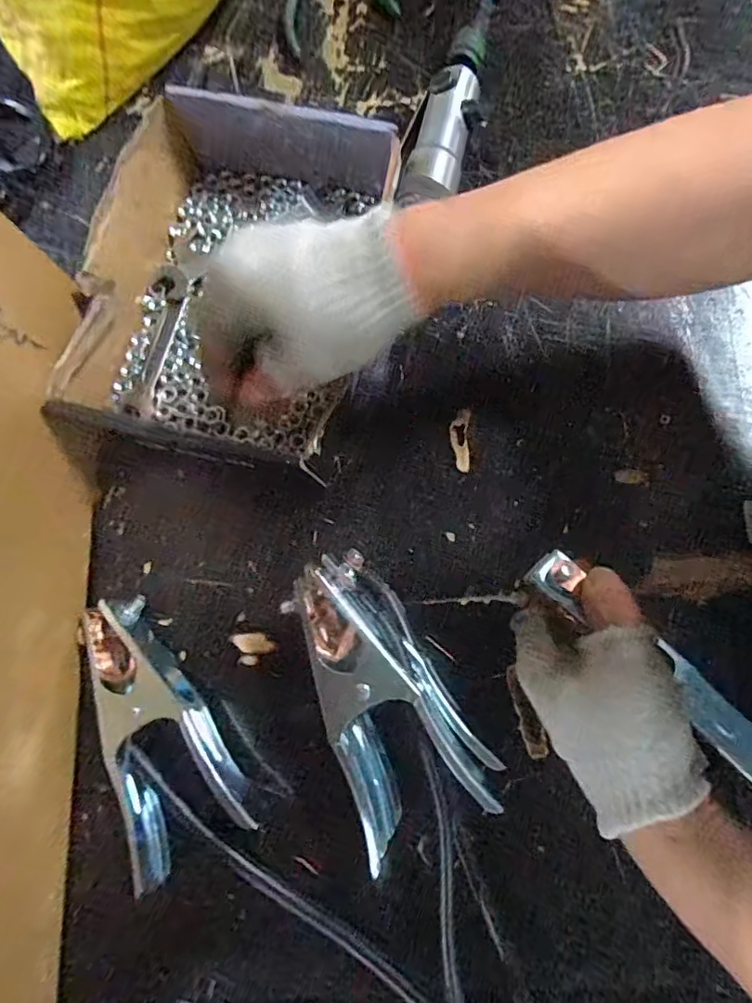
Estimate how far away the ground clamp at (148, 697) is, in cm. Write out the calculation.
Edge pixels: (98, 601), (165, 881)
Physical size ~ 17.4 cm
Size in pixels = sqrt((165 - 98)**2 + (881 - 601)**2) = 288 px
Focal length ~ 550 px
Distance from the camera = focal length * physical size / size in pixels = 550 * 17.4 / 288 = 33.2 cm
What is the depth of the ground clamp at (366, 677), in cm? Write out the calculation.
Edge pixels: (294, 581), (385, 857)
Physical size ~ 17.5 cm
Size in pixels = sqrt((385 - 294)**2 + (857 - 581)**2) = 291 px
Distance from the camera = focal length * physical size / size in pixels = 550 * 17.5 / 291 = 33.1 cm
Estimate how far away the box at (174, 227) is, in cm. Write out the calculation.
Edge pixels: (257, 97), (180, 449)
Physical size ~ 25.1 cm
Size in pixels = sqrt((257 - 180)**2 + (449 - 97)**2) = 360 px
Distance from the camera = focal length * physical size / size in pixels = 550 * 25.1 / 360 = 38.3 cm
